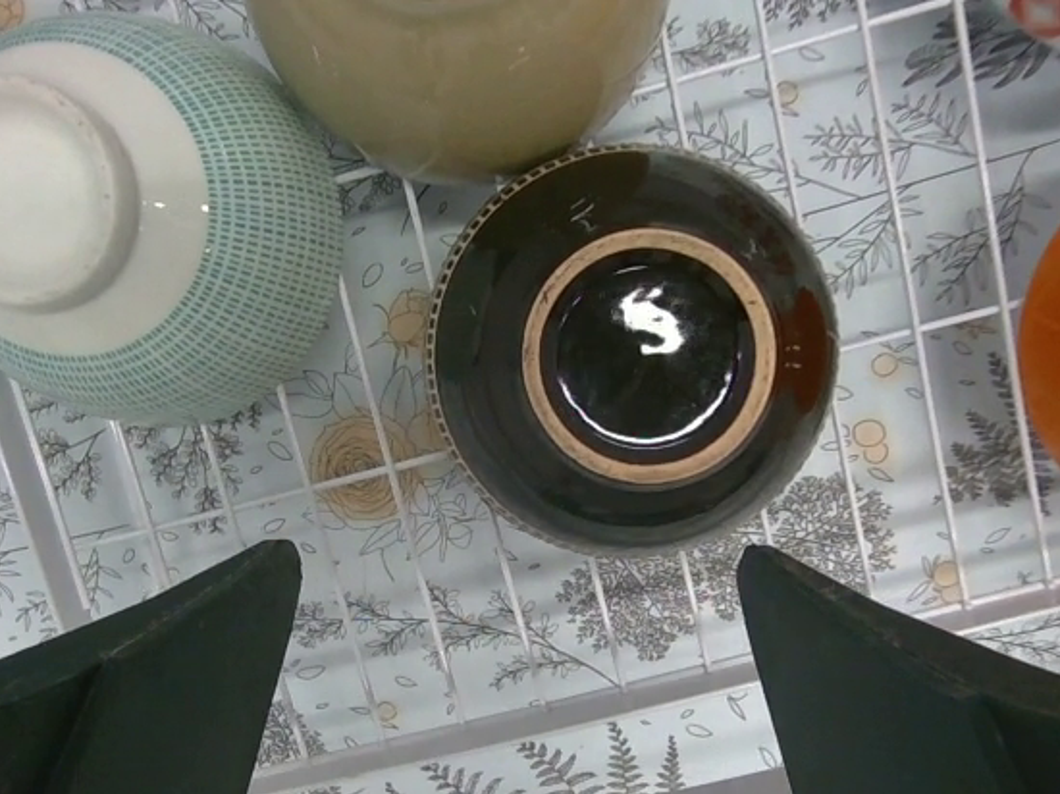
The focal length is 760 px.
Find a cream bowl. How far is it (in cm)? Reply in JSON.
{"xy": [453, 78], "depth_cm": 16.5}
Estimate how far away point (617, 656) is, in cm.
27.7
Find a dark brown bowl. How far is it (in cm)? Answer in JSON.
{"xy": [636, 347], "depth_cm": 16.8}
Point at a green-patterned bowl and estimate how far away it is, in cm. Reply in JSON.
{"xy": [106, 212], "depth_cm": 16.2}
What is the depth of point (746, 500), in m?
0.18
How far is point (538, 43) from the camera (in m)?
0.16
